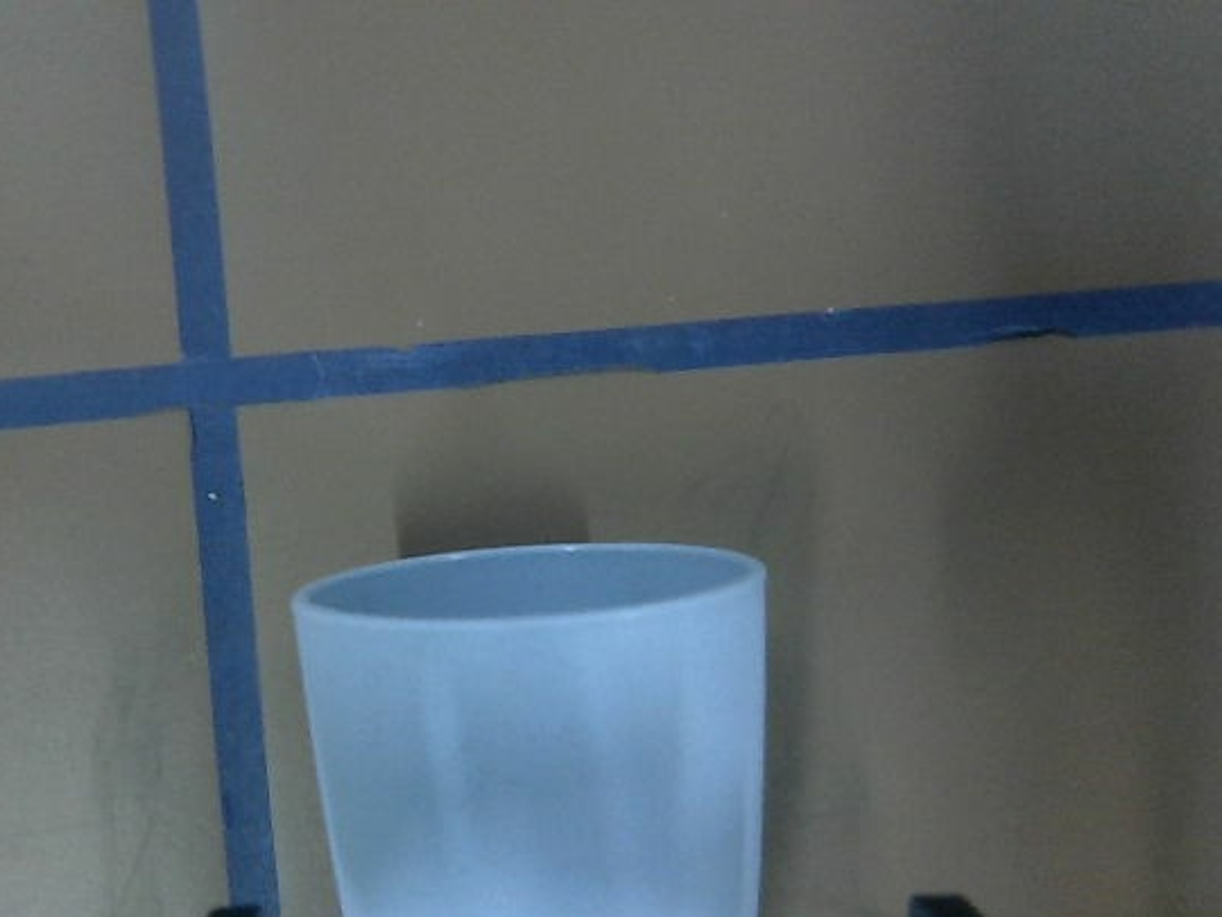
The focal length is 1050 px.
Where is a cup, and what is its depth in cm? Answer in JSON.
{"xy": [535, 714], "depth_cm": 14.3}
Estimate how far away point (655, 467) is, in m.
0.219
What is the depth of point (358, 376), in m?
0.215
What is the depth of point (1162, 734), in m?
0.227
